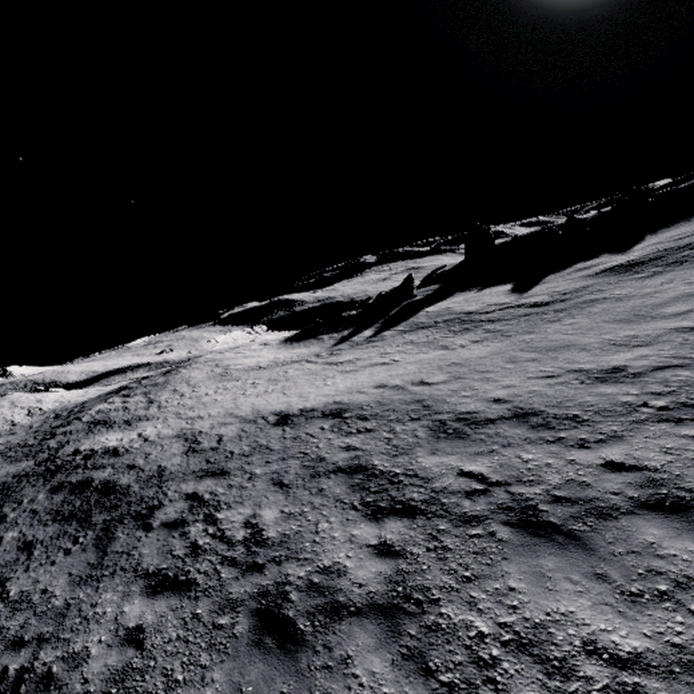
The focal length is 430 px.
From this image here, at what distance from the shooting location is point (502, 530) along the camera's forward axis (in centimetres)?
654

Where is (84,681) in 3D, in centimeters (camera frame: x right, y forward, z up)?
(-374, 596, -478)

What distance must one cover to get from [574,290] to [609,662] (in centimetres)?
2212

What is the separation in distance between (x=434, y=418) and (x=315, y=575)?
569 cm

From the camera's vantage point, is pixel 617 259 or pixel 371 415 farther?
pixel 617 259

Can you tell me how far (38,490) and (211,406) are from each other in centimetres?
684

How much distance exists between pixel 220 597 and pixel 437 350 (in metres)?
14.4

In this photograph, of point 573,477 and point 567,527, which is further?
point 573,477

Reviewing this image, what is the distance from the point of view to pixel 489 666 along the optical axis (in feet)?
15.2

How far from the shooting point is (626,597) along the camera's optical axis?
493cm

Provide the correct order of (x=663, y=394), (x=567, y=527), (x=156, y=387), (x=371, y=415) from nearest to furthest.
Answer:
(x=567, y=527), (x=663, y=394), (x=371, y=415), (x=156, y=387)

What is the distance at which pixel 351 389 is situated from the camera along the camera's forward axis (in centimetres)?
1634

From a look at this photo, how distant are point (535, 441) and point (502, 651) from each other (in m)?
4.78

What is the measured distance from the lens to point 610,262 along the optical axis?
27.6m

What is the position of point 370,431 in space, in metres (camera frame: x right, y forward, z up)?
(0.63, 11.64, -2.34)

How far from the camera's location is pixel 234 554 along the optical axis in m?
7.85

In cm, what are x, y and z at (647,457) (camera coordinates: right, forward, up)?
(502, 718, -185)

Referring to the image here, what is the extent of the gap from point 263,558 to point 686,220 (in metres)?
37.3

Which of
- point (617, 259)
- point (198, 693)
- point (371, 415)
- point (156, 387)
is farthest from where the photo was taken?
point (617, 259)

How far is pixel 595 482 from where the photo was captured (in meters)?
6.93

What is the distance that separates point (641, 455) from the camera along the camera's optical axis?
7270 mm

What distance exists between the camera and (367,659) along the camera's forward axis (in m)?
5.12

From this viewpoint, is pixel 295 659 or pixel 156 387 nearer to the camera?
pixel 295 659
